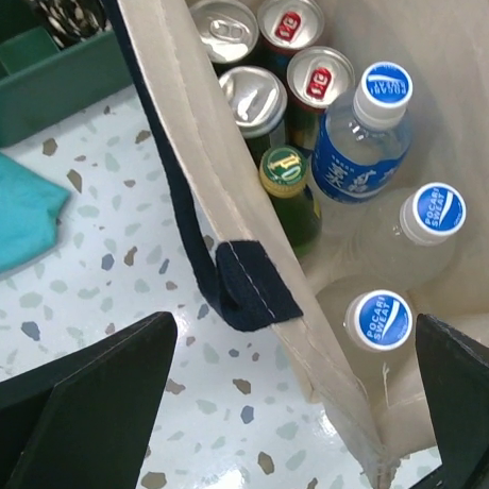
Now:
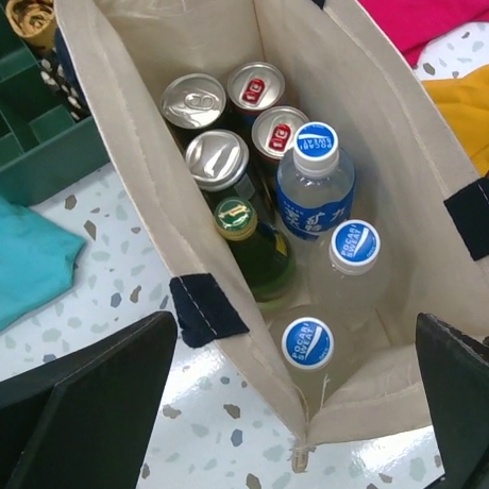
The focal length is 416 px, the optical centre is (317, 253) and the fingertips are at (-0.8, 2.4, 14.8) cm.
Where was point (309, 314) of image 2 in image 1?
[383, 287]
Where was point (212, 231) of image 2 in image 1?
[256, 185]
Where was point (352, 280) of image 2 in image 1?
[418, 250]
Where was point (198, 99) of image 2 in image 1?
[225, 28]
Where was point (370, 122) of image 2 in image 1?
[441, 54]
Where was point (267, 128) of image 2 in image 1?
[304, 70]
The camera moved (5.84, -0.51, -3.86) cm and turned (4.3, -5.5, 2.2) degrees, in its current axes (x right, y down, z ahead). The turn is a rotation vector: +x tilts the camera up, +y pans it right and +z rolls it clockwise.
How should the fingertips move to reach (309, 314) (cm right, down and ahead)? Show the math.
Match in image 1: (383, 287)
Lens distortion: small
Without the rotation = (383, 287) rotated by (-4.3, 5.5, -2.2) degrees = (427, 316)
Parallax in x = 427 - 309 = 118 px
Pixels from centre = 427 - 317 = 110 px
Depth = (focal length * move right - pixels from centre * move ahead) / parallax = (416 * 5.84 - 110 * (-3.86)) / 118 = (2429.44 - (-424.6)) / 118 = 2854.04 / 118 = 24.2 cm
Right of the camera = (x - centre x) * depth / focal length = (309 - 317) * 24.2 / 416 = -0.5 cm
Down from the camera = (y - centre y) * depth / focal length = (314 - 253) * 24.2 / 416 = 3.5 cm
Offset = (right, down, depth) - fingertips = (-0.5, 3.5, 24.2) - (-0.8, 2.4, 14.8) = (0.3, 1.1, 9.4) cm
Between the fingers? no
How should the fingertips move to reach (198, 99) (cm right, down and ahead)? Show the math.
Match in image 1: (225, 28)
Lens distortion: small
Without the rotation = (225, 28) rotated by (-4.3, 5.5, -2.2) degrees = (261, 73)
Parallax in x = 261 - 198 = 63 px
Pixels from centre = 261 - 317 = -56 px
Depth = (focal length * move right - pixels from centre * move ahead) / parallax = (416 * 5.84 - (-56) * (-3.86)) / 63 = (2429.44 - 216.16) / 63 = 2213.28 / 63 = 35.1 cm
Right of the camera = (x - centre x) * depth / focal length = (198 - 317) * 35.1 / 416 = -10.0 cm
Down from the camera = (y - centre y) * depth / focal length = (99 - 253) * 35.1 / 416 = -13.0 cm
Offset = (right, down, depth) - fingertips = (-10.0, -13.0, 35.1) - (-0.8, 2.4, 14.8) = (-9.2, -15.4, 20.3) cm
Between the fingers? no
